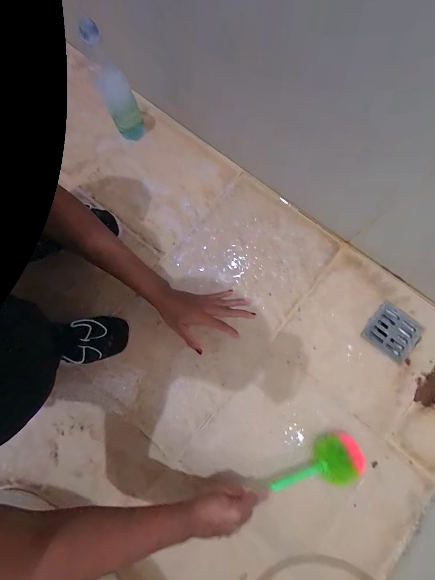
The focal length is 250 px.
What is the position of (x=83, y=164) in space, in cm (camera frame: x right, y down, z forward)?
(-35.4, -33.3, 66.2)

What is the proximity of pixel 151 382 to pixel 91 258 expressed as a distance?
29.3 centimetres

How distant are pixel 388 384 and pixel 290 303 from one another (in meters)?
0.26

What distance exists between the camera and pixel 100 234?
1.229 ft

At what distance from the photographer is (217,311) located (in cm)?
42.8

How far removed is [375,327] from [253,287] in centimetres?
27.8

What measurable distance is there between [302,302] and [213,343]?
217 millimetres

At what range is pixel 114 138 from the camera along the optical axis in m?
0.65

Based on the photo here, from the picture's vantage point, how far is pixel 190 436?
0.51m

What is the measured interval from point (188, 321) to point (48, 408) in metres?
0.38

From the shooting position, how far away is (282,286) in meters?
0.56

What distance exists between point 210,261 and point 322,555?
0.61 meters

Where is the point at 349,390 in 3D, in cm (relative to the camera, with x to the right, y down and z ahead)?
(27.3, 20.9, 51.7)

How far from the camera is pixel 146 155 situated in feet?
2.06

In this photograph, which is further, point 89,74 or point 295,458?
point 89,74

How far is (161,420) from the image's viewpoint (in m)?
0.52

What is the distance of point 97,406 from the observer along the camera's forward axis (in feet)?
1.74

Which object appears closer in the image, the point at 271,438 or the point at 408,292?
the point at 271,438

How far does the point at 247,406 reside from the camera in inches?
20.14

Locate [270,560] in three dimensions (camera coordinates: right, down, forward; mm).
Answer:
(100, 506, 469)

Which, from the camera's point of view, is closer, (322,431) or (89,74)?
(322,431)
